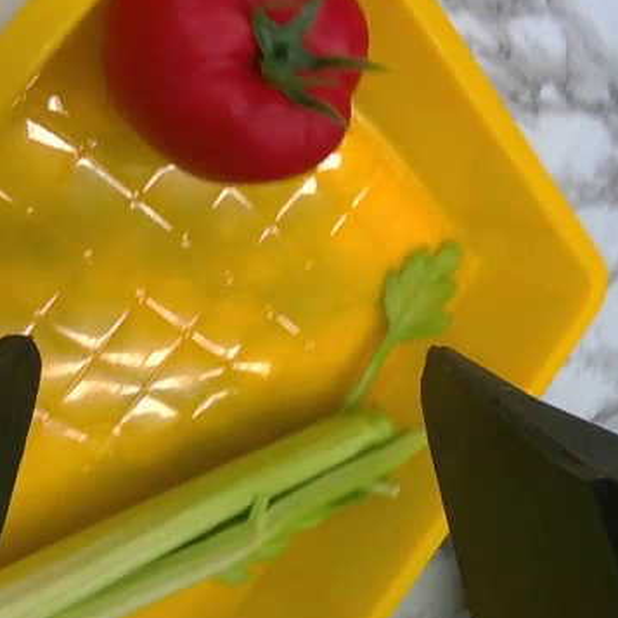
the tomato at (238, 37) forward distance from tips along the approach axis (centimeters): 8.3
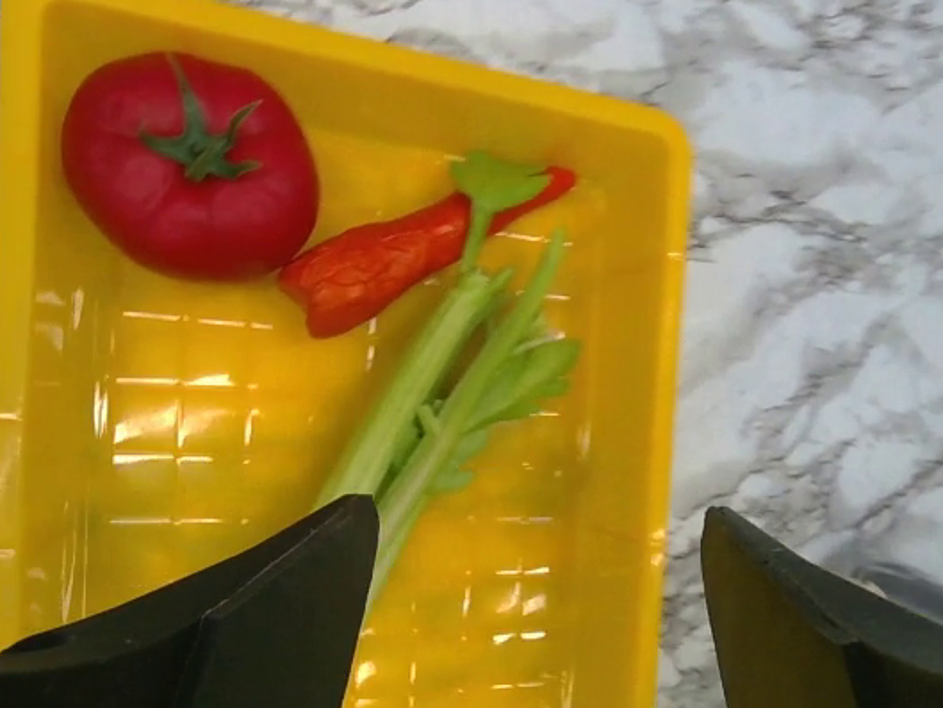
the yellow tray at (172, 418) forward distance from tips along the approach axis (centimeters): 10.9
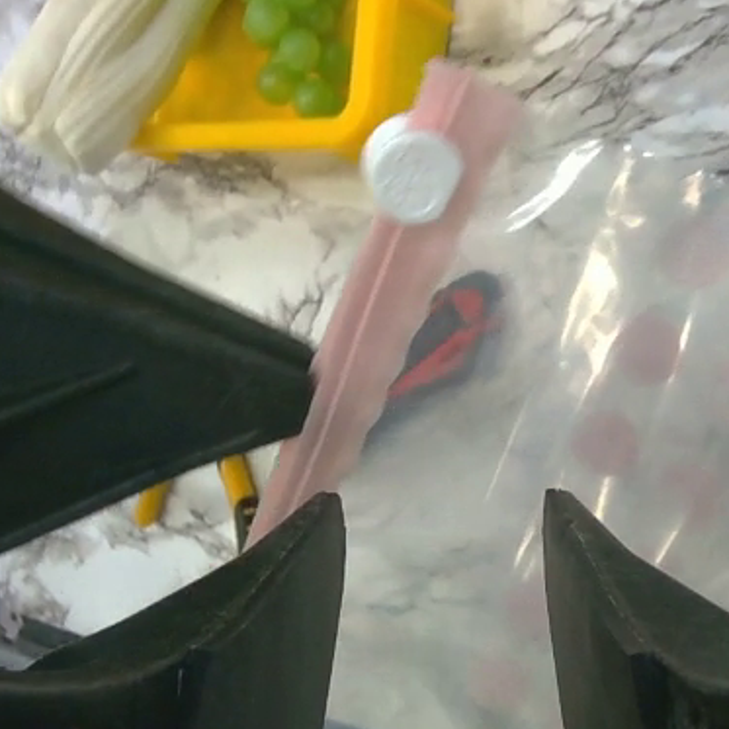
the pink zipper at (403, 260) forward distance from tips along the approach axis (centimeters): 2.6
